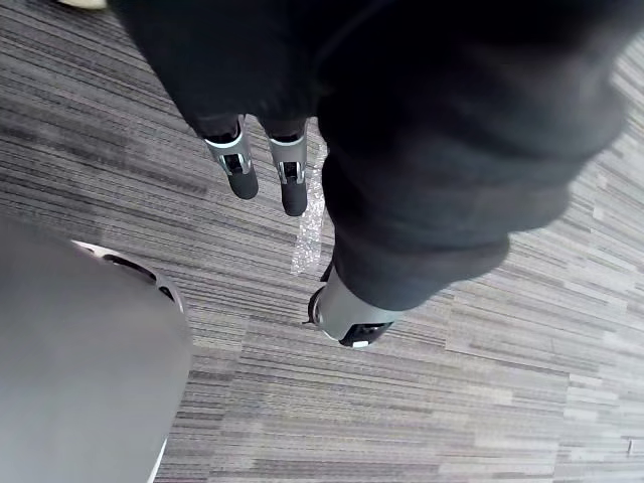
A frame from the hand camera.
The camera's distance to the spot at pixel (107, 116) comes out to 470mm.
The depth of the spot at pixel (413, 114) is 52mm.
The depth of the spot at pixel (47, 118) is 442mm.
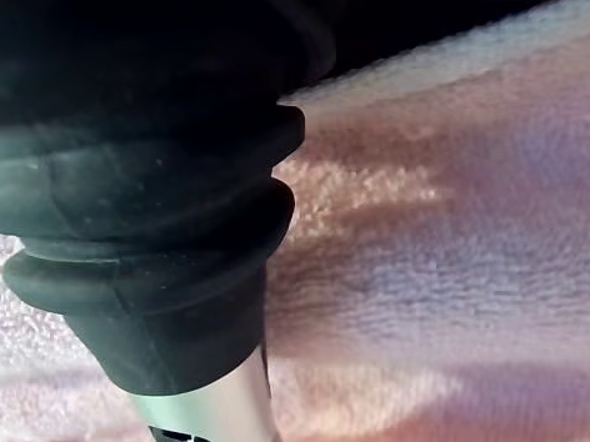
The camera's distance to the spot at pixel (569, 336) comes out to 86mm.
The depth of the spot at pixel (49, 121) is 39mm.
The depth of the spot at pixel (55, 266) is 63mm.
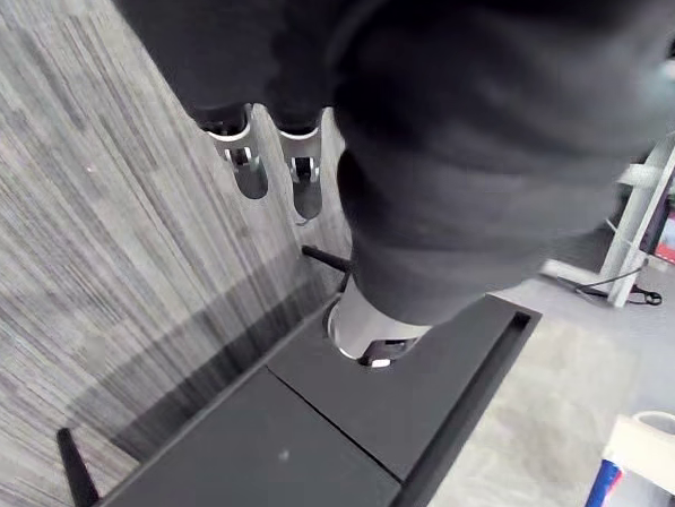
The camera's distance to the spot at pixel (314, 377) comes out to 610mm.
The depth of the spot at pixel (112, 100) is 564mm.
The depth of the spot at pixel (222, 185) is 746mm.
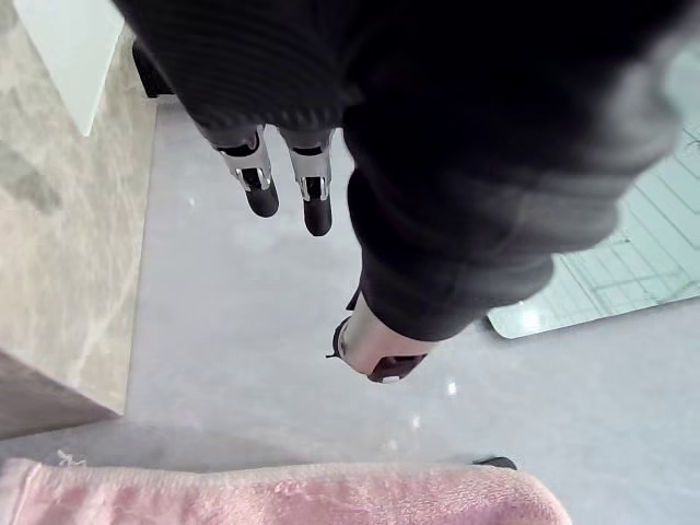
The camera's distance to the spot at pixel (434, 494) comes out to 195mm.
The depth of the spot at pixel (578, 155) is 44mm.
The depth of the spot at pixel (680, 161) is 462mm.
